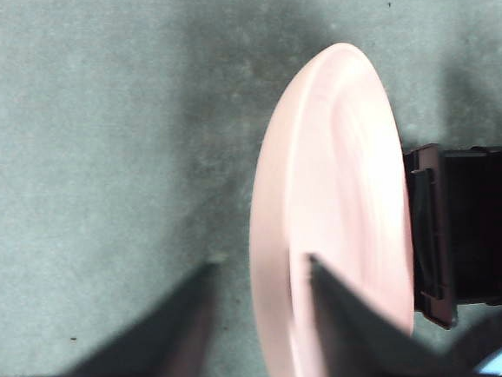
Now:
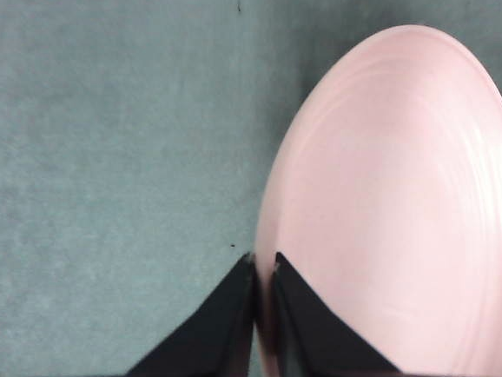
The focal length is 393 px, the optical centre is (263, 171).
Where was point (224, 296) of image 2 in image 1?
on the gripper
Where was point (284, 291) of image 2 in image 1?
on the gripper
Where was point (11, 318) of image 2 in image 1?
out of view
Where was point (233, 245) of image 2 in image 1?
[72, 340]
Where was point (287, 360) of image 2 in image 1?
on the gripper
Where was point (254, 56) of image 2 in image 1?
[106, 56]
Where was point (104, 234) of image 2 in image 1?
out of view
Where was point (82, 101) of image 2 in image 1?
out of view
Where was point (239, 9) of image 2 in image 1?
out of view
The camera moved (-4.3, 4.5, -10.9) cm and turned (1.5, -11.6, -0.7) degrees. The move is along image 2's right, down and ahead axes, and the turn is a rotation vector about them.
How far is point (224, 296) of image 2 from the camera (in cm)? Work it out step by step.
Same point in image 1: it moves with the camera, so can't triangulate
Estimated depth ~ 9.4 cm
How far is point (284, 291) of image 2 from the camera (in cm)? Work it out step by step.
Same point in image 1: it moves with the camera, so can't triangulate
Estimated depth ~ 9.7 cm
